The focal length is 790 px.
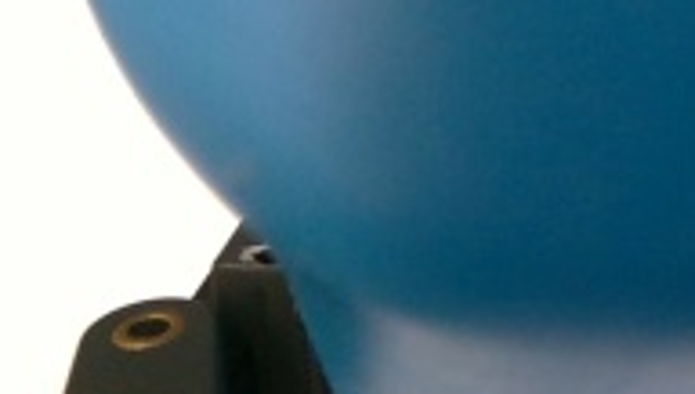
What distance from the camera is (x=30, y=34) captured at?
0.275 m

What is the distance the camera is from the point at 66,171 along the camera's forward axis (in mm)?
238

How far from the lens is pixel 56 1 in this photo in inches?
11.13

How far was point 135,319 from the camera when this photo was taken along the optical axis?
3.10 inches

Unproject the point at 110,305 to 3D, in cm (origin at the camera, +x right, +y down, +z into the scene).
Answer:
(-5.7, 2.6, 20.9)

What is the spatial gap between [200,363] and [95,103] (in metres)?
0.195

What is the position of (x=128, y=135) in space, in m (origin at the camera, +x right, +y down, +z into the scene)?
(-0.062, -0.018, 0.241)

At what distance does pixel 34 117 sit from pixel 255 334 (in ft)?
0.633

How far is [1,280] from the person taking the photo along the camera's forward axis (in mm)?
220

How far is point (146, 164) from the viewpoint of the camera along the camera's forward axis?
0.234m

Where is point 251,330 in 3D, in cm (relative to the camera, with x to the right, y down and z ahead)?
(-0.9, 1.3, 8.3)

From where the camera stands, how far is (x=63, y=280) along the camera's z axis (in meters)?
0.217

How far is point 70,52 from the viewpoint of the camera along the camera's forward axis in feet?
0.876

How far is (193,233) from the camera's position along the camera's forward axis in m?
0.217
